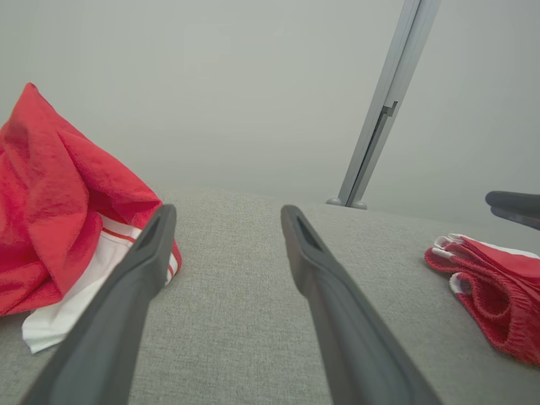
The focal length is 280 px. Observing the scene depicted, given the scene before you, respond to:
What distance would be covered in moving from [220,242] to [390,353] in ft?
0.83

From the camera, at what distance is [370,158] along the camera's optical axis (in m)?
0.72

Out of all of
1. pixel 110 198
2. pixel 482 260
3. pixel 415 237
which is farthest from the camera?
pixel 415 237

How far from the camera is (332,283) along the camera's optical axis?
7.6 centimetres

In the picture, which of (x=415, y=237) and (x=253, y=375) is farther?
(x=415, y=237)

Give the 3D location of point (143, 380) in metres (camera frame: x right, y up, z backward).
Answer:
(-0.082, -0.116, -0.169)

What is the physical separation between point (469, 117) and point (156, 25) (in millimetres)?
731

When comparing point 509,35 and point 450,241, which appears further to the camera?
point 509,35

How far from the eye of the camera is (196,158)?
0.69 m

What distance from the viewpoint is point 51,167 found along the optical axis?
0.18 m

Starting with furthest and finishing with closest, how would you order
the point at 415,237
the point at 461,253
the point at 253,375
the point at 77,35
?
the point at 77,35 → the point at 415,237 → the point at 461,253 → the point at 253,375

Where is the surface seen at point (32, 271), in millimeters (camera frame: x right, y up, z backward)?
(-167, -49, -172)

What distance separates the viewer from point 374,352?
0.06m

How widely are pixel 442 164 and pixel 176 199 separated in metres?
0.66

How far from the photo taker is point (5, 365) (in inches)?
6.04

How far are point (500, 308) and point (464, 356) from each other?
0.07m

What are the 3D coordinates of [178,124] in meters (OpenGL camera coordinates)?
(-0.224, 0.191, -0.649)

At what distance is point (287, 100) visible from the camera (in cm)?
63.5

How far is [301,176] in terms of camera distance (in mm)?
729

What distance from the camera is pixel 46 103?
0.20 metres

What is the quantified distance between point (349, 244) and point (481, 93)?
0.56 metres

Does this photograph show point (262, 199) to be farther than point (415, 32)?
No

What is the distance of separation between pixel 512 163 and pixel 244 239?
757mm
